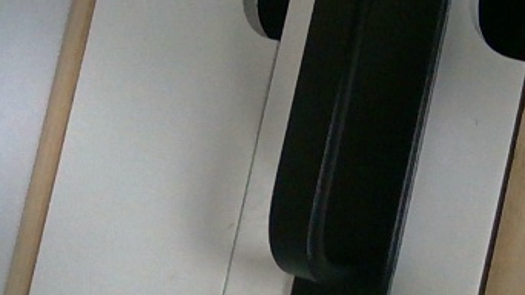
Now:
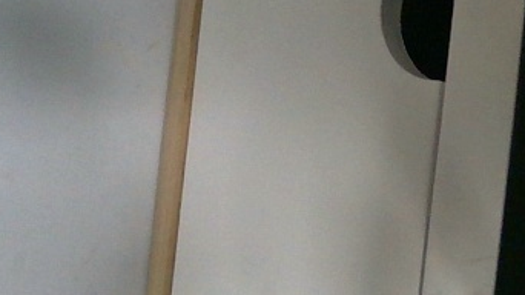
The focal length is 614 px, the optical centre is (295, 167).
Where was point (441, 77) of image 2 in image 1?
[278, 38]
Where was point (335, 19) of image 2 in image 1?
out of view
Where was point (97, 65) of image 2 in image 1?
out of view
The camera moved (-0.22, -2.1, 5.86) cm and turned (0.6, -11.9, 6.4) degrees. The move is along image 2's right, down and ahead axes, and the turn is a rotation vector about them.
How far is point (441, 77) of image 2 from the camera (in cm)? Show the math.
In image 1: (278, 38)
Lens distortion: small
Corrected for the turn = (278, 38) rotated by (-0.6, 11.9, -6.4) degrees = (392, 39)
Disparity in x = 392 - 441 = -49 px
Pixels from centre = 392 - 295 = 97 px
Depth = (focal length * move right - pixels from centre * move ahead) / disparity = (614 * (-0.22) - 97 * 5.86) / (-49) = (-135.08 - 568.42) / (-49) = -703.5 / (-49) = 14.4 cm
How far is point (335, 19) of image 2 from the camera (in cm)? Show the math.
In image 1: out of view, so can't triangulate
Depth ≈ 17.0 cm
